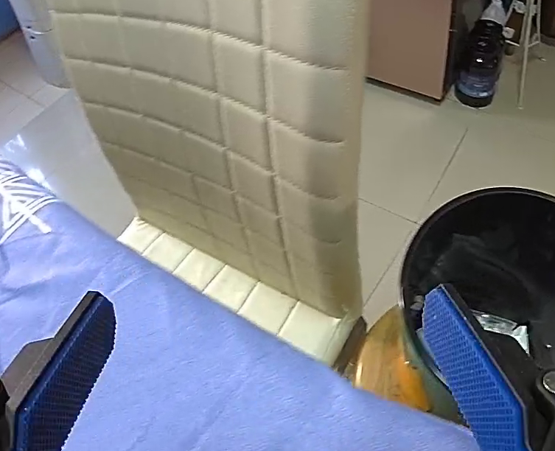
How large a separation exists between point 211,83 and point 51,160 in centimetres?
148.9

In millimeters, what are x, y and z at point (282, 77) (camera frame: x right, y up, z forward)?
(4, 111, 328)

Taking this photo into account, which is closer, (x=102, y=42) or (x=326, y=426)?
(x=326, y=426)

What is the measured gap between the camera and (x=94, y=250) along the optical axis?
0.321m

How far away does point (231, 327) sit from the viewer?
27.8 cm

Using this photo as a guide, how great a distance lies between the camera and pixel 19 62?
2.222 m

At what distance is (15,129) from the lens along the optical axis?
1.797m

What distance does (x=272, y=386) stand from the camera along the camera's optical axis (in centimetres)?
24.7

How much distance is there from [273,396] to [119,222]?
124.9 cm

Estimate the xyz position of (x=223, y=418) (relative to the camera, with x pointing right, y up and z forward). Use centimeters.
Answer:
(-2.9, -10.9, 23.6)

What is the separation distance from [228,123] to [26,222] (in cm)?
20.6

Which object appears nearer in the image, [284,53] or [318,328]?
[284,53]

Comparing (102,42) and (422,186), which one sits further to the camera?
(422,186)

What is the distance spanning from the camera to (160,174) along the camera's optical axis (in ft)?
1.862

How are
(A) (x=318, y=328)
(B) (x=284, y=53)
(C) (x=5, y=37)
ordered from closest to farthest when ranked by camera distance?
(B) (x=284, y=53) → (A) (x=318, y=328) → (C) (x=5, y=37)

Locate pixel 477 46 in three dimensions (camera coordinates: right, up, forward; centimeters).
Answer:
(72.0, 61.8, 140.7)

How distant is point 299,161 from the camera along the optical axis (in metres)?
0.377

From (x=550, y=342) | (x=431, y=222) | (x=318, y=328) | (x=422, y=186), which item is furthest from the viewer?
(x=422, y=186)

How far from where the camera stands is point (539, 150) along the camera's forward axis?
1.332 metres

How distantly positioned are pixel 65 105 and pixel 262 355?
1.954m

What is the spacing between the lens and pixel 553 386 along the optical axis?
7.3cm

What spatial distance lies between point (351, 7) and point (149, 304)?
9.23 inches

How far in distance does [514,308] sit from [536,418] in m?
0.501
